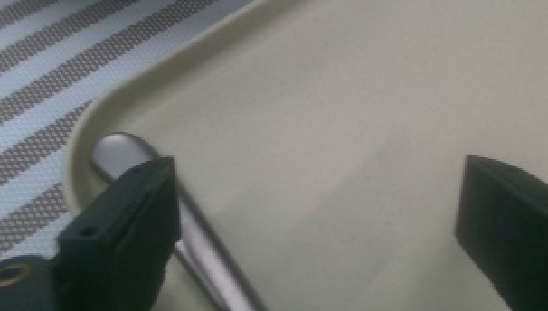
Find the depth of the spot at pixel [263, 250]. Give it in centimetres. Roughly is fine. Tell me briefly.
12 centimetres, roughly.
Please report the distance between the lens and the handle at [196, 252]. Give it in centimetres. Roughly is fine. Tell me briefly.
The camera is 12 centimetres from the handle at [196, 252].
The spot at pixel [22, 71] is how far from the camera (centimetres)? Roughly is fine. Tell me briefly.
About 15 centimetres.
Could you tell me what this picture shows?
A pale tray with a rounded corner sits on a grey and white striped surface, with a shiny metal utensil-like object lying in it and dark gripper fingers at the edges of the view.
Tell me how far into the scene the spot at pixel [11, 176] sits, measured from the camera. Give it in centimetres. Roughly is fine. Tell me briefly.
Looks like 14 centimetres.
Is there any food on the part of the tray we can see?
No, there is no food on the visible part of the tray.
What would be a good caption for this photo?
A gripper hovers over a metal utensil handle on a pale tray.
